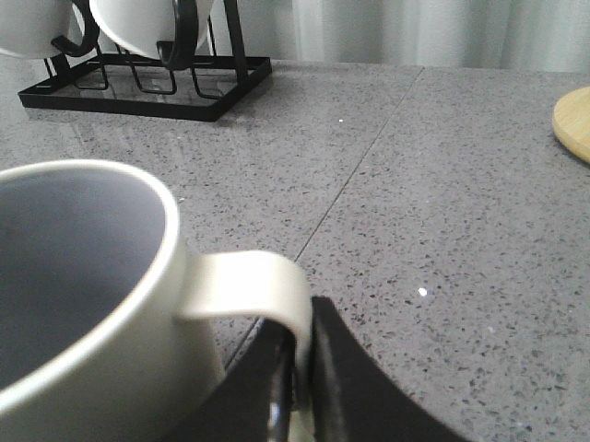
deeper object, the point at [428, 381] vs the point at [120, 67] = The point at [120, 67]
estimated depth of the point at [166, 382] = 8.8 centimetres
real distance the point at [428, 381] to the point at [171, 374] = 11.2 centimetres
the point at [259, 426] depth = 6.4 centimetres
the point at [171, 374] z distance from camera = 8.9 centimetres
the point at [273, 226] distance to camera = 25.4 centimetres
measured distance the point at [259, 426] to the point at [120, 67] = 53.1 centimetres
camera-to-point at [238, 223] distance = 26.0 centimetres
